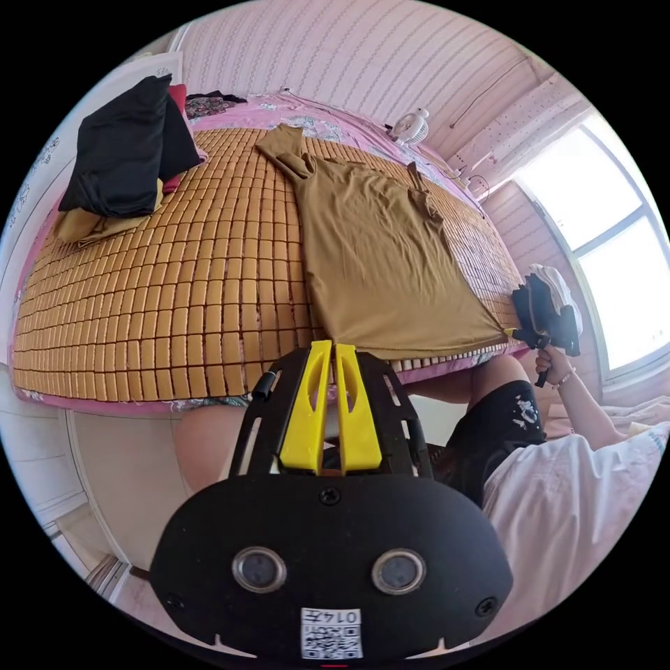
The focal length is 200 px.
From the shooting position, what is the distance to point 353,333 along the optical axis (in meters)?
0.320

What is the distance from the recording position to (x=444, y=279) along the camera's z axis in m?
0.471

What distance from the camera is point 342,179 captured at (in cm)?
44.5

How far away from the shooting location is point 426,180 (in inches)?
28.95

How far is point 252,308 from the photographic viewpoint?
0.882 ft

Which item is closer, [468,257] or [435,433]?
[468,257]

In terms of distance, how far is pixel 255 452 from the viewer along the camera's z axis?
6.1 cm

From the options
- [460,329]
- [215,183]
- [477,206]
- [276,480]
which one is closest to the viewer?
[276,480]

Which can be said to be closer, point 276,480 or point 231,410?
point 276,480

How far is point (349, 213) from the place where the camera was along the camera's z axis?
1.326 ft

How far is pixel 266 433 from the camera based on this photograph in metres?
0.067

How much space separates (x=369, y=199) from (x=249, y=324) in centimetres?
47.1

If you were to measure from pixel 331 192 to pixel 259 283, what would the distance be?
0.328m

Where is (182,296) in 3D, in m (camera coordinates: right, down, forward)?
(-0.231, -0.068, 0.233)

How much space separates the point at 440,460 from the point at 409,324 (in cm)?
33.5

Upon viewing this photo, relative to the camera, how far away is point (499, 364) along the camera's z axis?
459 mm

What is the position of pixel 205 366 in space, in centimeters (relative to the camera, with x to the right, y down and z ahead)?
(-17.8, 3.0, 22.7)

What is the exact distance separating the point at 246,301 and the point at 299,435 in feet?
0.828

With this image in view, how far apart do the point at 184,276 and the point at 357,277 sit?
29.9 cm

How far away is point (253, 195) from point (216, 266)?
196 mm

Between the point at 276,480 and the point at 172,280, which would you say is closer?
the point at 276,480

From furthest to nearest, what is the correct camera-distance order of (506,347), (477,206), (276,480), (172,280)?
(477,206)
(506,347)
(172,280)
(276,480)

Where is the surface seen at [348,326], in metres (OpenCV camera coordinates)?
(0.017, -0.028, 0.321)
